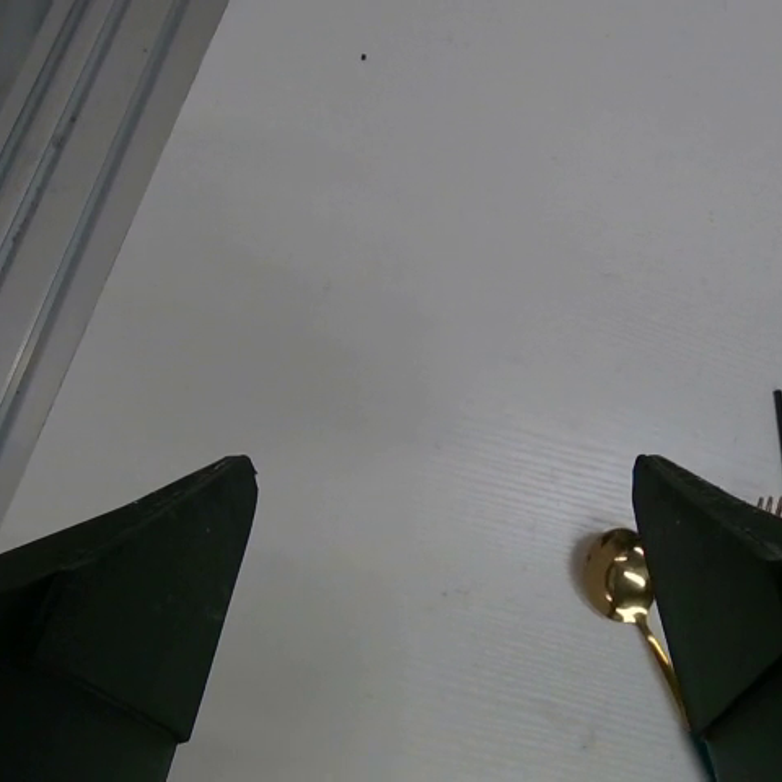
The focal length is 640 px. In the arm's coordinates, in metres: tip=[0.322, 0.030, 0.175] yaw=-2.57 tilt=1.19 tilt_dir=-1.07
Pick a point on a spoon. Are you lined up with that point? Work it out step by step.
Spoon: pixel (616, 579)
Spot straight below the gripper: (390, 531)
Error right in the picture ≈ 0.106 m
Error up in the picture ≈ -0.023 m
Picture right, in the arm's axes = (cos(yaw), sin(yaw)) = (cos(-2.57), sin(-2.57)) = (-0.841, -0.541)
Picture up, in the arm's axes = (-sin(yaw), cos(yaw)) = (0.541, -0.841)
Move = error right × picture right + error up × picture up = 0.106 × (-0.841, -0.541) + (-0.023) × (0.541, -0.841) = (-0.102, -0.038) m
New position = tip + move = (0.322, 0.030) + (-0.102, -0.038) = (0.220, -0.008) m
Length of the move = √((-0.102)² + (-0.038)²) = 0.109 m
Lined up (within 0.02 m)? 0.109 ≥ 0.02, so no
